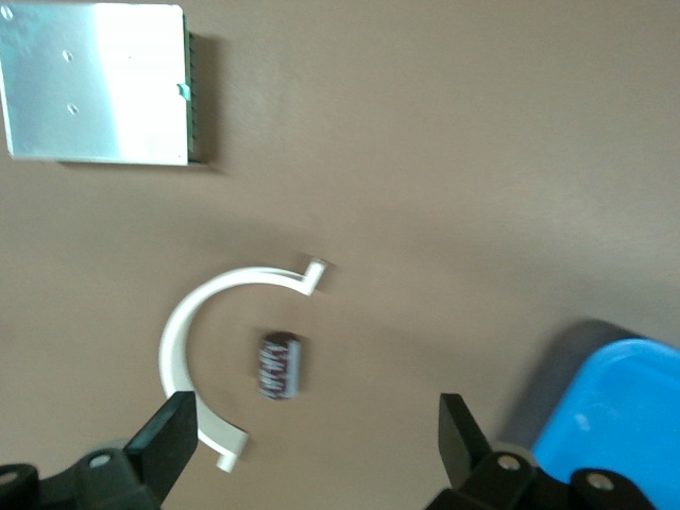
Q1. Which is the more faraway one, pixel (396,333) or pixel (522,72)?
A1. pixel (396,333)

Q2. Give me the depth of pixel (123,99). Roughly is fine.
A2. 273 mm

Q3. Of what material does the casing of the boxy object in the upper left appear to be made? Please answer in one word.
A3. Metal

Q4. Can you tell me which is farther away, pixel (282,463) or pixel (519,104)?
A4. pixel (282,463)

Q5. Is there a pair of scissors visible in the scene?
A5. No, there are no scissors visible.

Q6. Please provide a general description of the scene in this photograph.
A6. Several objects rest on a plain brownish surface: a silver metal box-like unit, a white C-shaped piece, a small dark cylinder with a pale stripe, and part of a bright blue item resembling a container. Two black gripper fingers extend into view from the bottom edge.

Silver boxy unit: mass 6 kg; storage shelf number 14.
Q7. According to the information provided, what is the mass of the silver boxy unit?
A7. The mass of the silver boxy unit is 6 kg.

Q8. Please tell me the depth of the electrolytic capacitor at (279,364) as seen from the camera. Roughly is fine.
A8. 317 mm

